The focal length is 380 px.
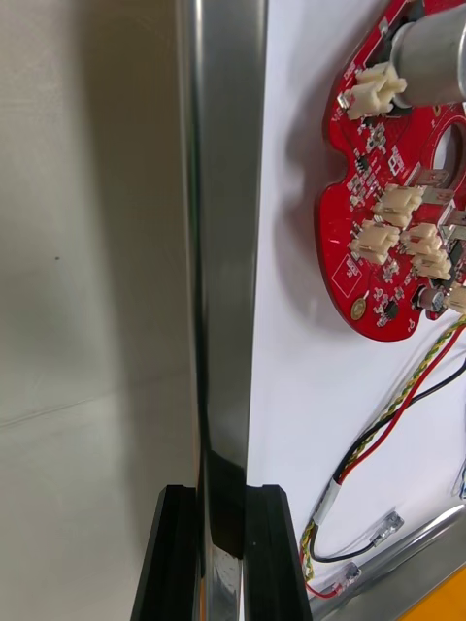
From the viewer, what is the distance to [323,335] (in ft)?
0.490

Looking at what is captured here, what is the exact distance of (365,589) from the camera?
267 millimetres

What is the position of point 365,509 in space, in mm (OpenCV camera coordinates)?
(87, 124, 236)

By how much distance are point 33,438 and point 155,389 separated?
0.038 m

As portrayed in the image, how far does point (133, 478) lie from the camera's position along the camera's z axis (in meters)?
0.136

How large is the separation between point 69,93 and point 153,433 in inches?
4.01

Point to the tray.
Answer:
(227, 242)

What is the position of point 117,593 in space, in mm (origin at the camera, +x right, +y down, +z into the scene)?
(-45, 119, 159)

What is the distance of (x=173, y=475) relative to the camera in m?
0.144

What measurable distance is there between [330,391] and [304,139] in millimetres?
105

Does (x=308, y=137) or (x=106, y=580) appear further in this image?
(x=106, y=580)

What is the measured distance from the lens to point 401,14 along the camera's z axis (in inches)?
3.88

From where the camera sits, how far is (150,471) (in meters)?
0.139

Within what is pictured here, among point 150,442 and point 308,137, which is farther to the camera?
point 150,442

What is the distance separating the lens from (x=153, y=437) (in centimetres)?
13.2

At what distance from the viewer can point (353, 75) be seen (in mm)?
99

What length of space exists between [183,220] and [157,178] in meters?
0.013

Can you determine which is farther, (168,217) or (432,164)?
(432,164)
